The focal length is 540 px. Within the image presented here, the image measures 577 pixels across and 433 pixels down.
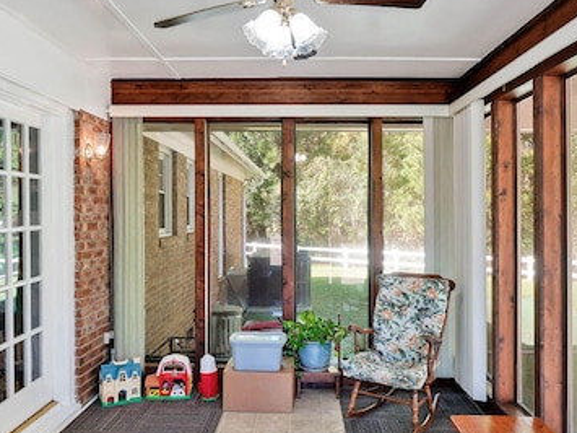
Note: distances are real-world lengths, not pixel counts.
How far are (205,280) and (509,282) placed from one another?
2.48m

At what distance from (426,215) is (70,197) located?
112 inches

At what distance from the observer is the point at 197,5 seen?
9.93 ft

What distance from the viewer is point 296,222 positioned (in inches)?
188

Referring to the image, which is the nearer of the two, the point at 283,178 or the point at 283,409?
the point at 283,409

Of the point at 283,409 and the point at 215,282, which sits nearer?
the point at 283,409

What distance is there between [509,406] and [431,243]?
1.45m

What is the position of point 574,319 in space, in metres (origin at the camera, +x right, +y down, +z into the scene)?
(1.60, 0.58, 2.94)

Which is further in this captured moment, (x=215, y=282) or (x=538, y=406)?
(x=215, y=282)

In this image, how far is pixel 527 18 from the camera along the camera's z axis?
3.16m

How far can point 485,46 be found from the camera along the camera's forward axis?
366 cm

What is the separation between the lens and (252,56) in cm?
395

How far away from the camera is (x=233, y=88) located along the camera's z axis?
4.64 meters

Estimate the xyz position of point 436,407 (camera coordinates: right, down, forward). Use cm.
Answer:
(110, 142, 393)

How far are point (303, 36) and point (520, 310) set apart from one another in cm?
256

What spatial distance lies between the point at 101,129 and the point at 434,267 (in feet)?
9.79

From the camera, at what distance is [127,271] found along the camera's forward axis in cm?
452

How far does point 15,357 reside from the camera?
3.51m

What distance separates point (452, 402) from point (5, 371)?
311 cm

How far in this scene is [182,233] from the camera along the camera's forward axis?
4941 mm

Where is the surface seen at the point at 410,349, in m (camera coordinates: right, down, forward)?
(0.95, 1.04, 4.14)

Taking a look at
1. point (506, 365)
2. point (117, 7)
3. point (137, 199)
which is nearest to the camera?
point (117, 7)

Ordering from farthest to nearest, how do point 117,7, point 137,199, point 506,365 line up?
1. point 137,199
2. point 506,365
3. point 117,7
